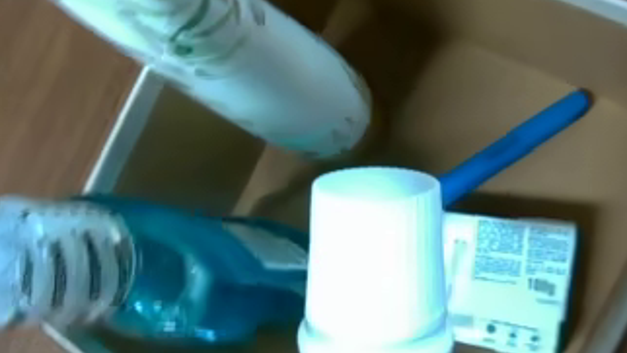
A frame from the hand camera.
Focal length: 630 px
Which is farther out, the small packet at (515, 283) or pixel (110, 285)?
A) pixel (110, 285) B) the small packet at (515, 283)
B
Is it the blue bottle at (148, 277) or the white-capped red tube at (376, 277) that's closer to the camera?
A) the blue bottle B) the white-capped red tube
B
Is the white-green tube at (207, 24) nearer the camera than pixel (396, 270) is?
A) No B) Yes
A
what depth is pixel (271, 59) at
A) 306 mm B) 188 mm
B
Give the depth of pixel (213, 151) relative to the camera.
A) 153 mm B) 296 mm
B
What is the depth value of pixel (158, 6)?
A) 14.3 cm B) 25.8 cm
A
